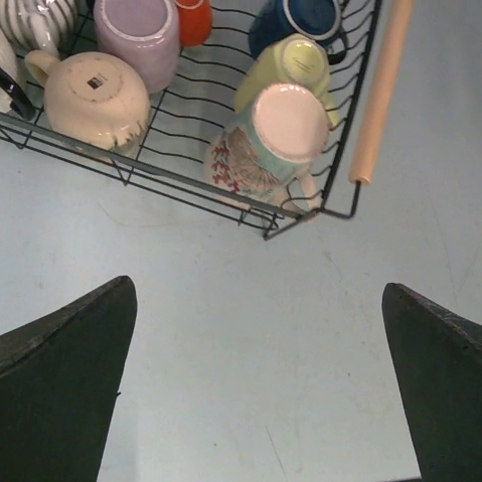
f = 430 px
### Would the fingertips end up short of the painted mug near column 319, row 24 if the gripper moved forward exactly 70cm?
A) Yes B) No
B

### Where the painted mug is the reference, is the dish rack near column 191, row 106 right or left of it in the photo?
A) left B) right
A

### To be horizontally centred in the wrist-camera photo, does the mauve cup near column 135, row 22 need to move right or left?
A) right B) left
A

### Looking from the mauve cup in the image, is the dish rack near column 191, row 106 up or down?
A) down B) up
A

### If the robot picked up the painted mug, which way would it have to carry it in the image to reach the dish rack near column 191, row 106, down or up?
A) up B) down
B

